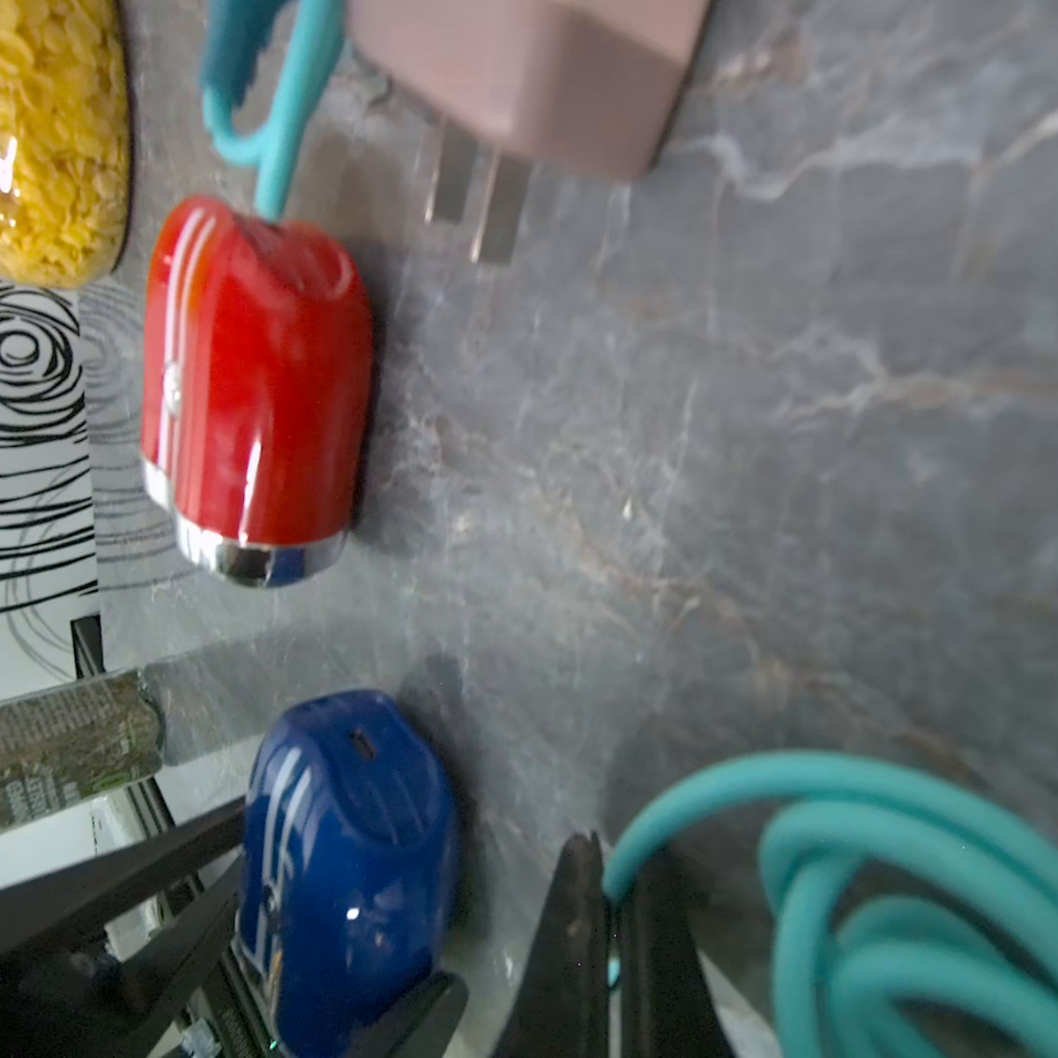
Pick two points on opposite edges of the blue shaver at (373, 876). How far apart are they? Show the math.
Actual span ≈ 4.6 cm
Edge pixels: (244, 867), (457, 883)
Span in the image = sqrt((457 - 244)^2 + (883 - 867)^2) = 214 px
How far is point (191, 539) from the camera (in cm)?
12.3
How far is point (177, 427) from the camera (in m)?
0.120
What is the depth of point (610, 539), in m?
0.094
